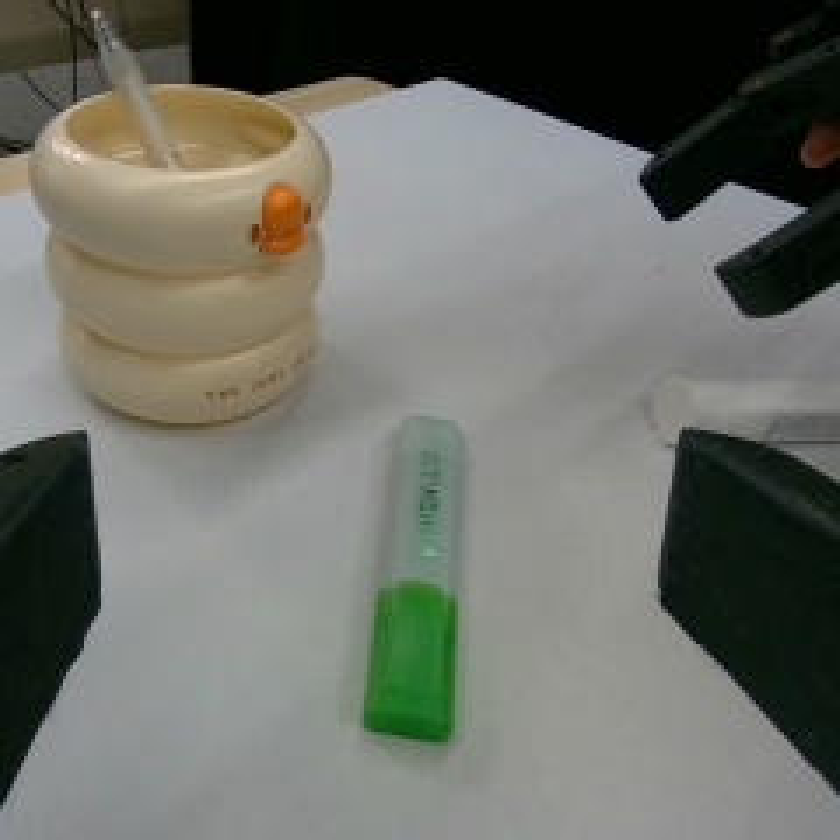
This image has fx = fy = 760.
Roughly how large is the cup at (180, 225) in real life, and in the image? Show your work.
Real size ≈ 12.9 cm
Edges: (180, 85), (180, 421)
Apparent size = 421 − 85 = 336 px
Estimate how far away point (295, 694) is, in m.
0.212
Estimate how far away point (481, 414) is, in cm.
31.2
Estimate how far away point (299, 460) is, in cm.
28.4
